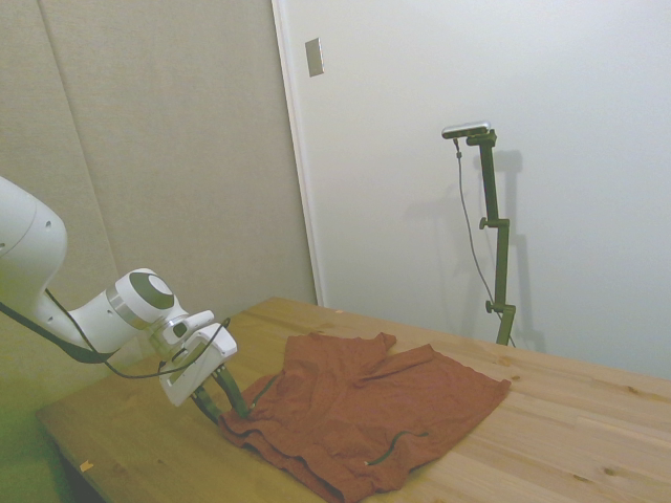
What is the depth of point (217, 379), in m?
0.751
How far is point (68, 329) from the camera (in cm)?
64.7
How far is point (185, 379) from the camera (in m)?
0.780
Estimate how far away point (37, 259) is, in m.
0.512
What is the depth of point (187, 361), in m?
0.774
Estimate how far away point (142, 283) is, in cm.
69.9
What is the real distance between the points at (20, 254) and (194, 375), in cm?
37.6
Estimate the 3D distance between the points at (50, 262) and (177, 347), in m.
0.297
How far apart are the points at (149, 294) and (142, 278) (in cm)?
3.5
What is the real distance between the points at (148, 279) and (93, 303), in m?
0.093
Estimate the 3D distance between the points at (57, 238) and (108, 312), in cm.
19.2
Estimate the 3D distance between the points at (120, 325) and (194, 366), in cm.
15.4
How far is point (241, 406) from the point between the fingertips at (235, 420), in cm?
4.1
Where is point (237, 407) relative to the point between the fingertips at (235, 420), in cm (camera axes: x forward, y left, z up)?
-2.3, -0.9, 3.4
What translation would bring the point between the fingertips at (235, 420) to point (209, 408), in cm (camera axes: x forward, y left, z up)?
1.6, 5.4, 1.7
